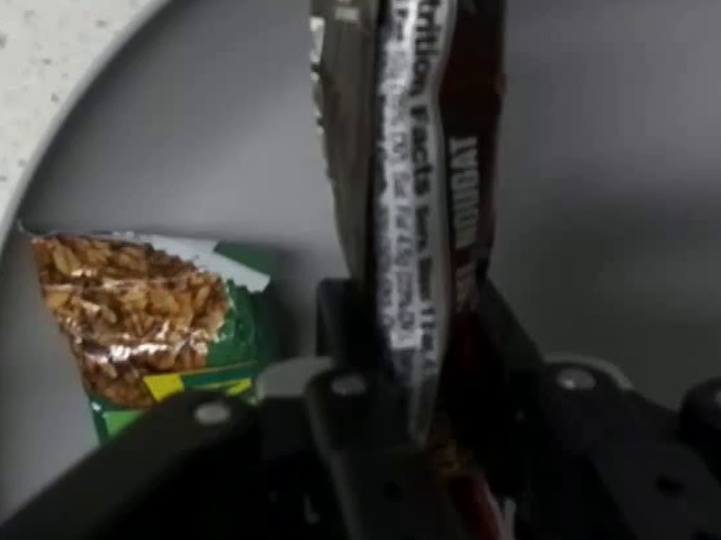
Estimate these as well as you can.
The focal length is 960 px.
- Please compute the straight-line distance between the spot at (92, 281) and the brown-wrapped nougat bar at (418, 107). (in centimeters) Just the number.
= 9.8
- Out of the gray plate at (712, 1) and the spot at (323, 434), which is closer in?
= spot at (323, 434)
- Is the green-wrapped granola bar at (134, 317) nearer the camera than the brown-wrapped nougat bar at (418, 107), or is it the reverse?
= brown-wrapped nougat bar
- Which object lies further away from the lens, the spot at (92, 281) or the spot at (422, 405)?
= spot at (92, 281)
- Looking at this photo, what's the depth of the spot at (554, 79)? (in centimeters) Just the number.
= 20.4
